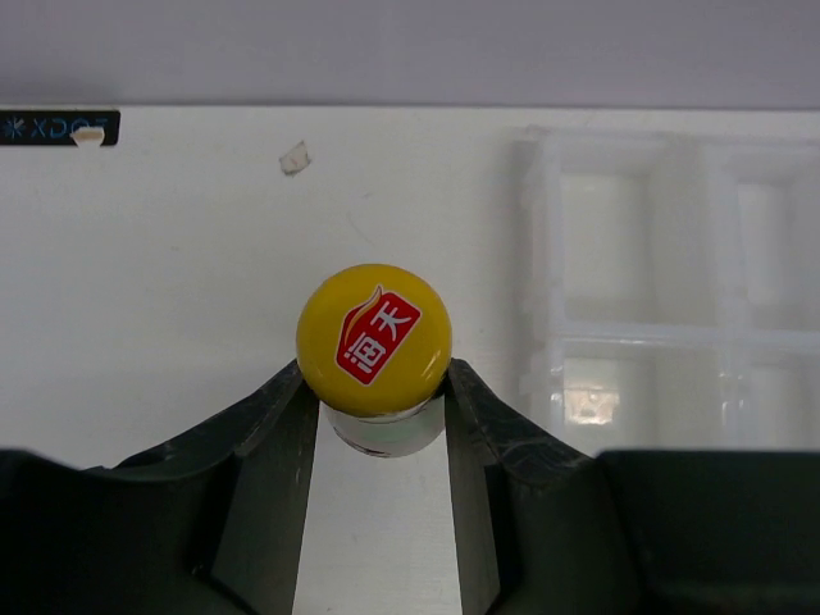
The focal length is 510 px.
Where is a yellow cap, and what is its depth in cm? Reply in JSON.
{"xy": [374, 333], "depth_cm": 11.4}
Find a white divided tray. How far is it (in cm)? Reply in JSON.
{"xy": [673, 301], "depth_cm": 37.8}
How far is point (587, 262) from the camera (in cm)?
41.1
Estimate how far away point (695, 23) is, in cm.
34.5
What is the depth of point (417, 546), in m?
0.373
